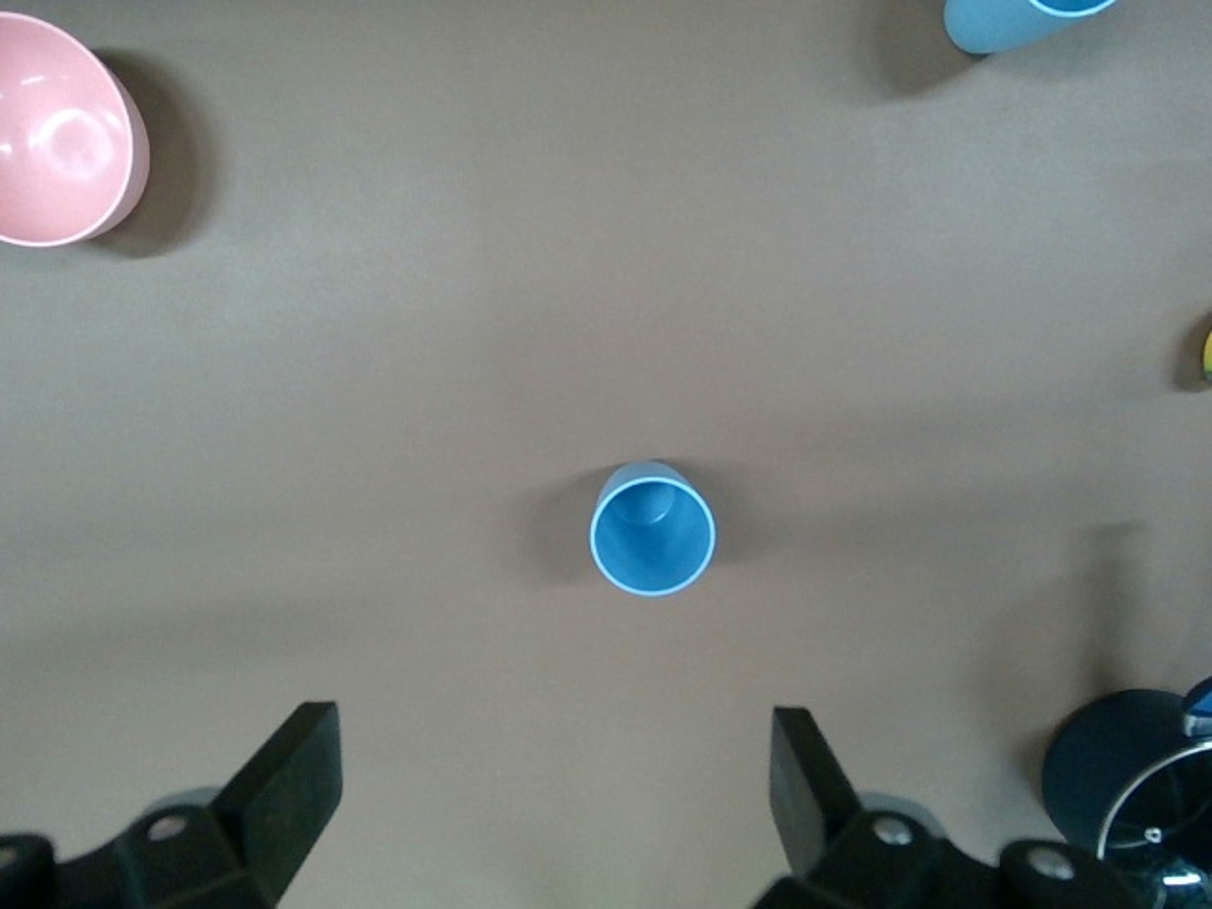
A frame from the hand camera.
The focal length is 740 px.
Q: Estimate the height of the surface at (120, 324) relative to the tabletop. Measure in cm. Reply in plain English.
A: It's 0.0 centimeters up.
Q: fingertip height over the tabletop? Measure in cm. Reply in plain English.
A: The tips are 39.4 centimeters up.
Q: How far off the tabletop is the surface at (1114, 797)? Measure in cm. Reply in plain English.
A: Its height is 8.6 centimeters.
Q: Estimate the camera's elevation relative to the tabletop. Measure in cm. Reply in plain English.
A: It's 54.1 centimeters up.
